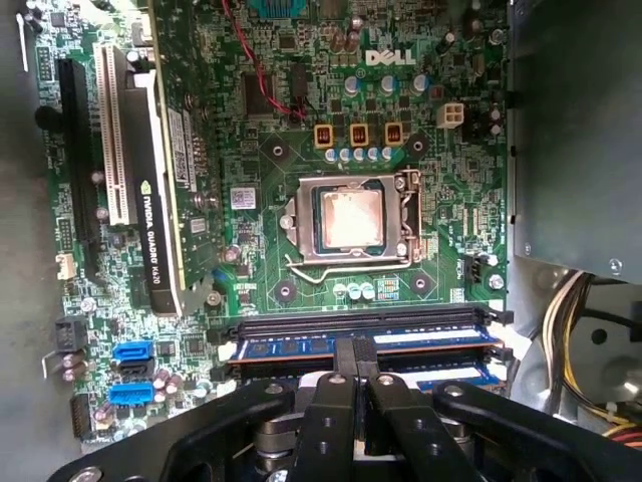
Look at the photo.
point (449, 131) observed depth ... 213 mm.
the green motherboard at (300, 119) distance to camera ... 205 mm.
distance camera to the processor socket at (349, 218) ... 210 mm.
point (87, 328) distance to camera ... 213 mm.
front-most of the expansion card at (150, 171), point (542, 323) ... The expansion card at (150, 171).
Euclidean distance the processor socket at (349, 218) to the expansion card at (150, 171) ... 104 mm.
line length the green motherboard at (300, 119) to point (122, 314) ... 141 mm.
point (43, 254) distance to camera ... 199 mm.
